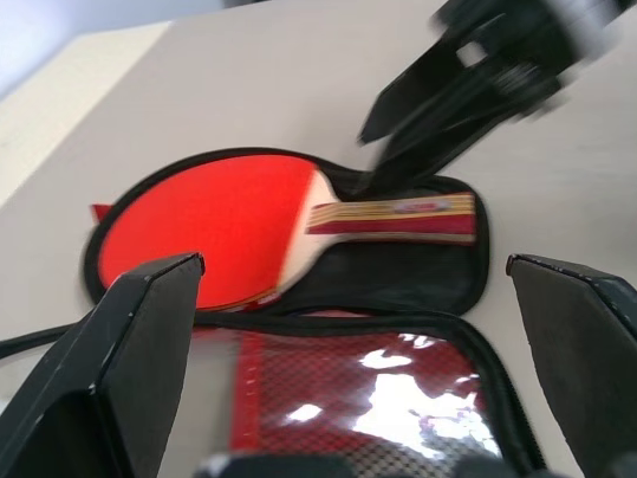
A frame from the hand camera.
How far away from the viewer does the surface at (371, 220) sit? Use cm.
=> It's about 29.1 cm away.
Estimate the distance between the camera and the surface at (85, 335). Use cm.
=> It's roughly 6.6 cm from the lens.
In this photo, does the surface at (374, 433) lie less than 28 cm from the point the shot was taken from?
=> Yes.
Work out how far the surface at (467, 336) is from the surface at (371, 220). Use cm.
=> approx 9.5 cm
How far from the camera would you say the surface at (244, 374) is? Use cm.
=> About 23.9 cm from the camera.
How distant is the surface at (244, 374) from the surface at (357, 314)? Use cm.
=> 6.8 cm or so.
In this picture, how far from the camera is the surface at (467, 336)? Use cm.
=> Estimated at 22.7 cm.
